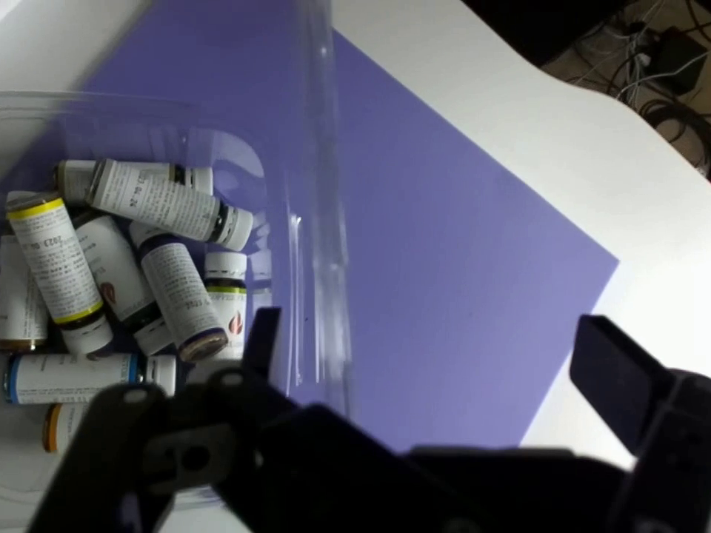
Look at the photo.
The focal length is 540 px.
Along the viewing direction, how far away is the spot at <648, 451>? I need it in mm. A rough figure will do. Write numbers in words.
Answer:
ninety millimetres
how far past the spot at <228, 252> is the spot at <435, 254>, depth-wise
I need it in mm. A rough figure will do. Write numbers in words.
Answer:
fifty-five millimetres
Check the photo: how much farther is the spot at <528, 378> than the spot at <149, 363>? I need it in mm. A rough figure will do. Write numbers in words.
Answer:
eighty-one millimetres
